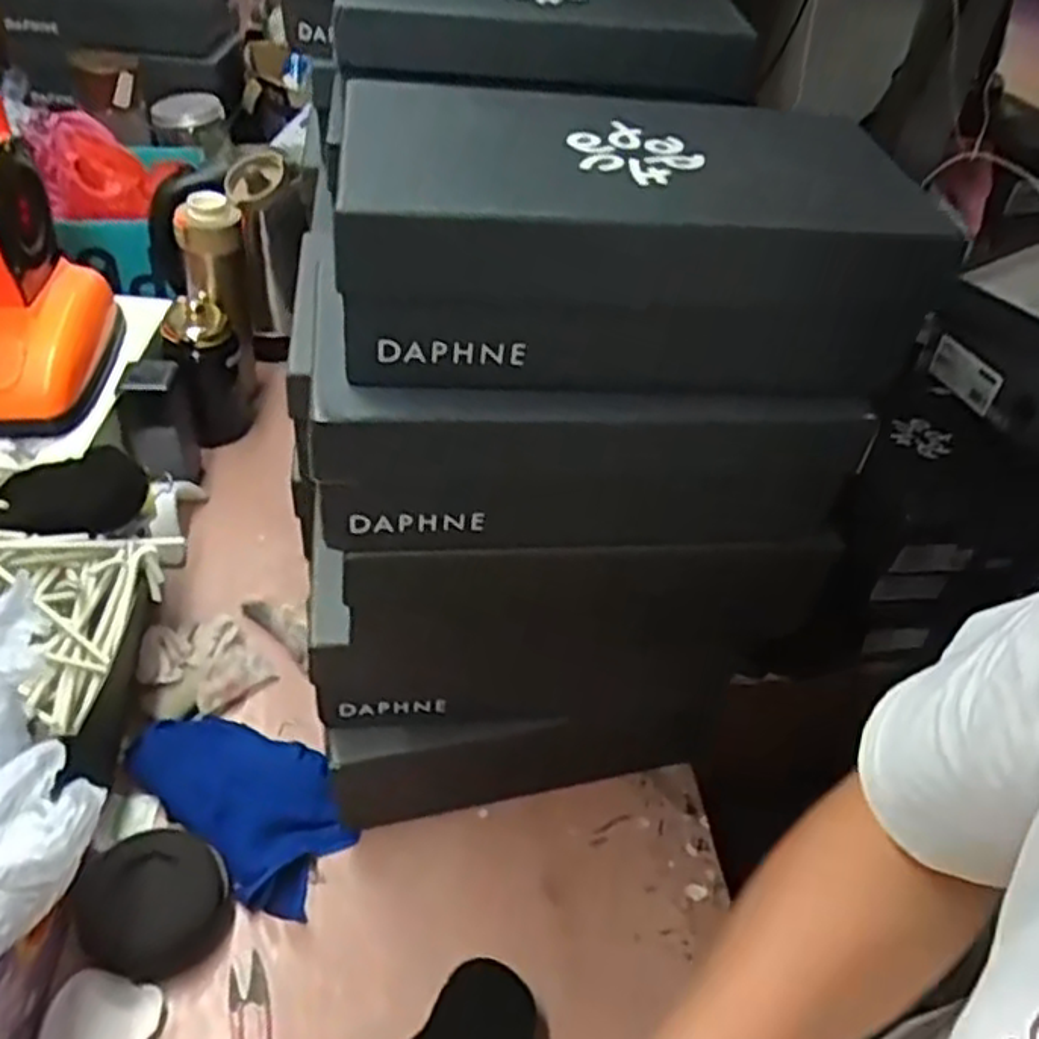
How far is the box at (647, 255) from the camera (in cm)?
50.5
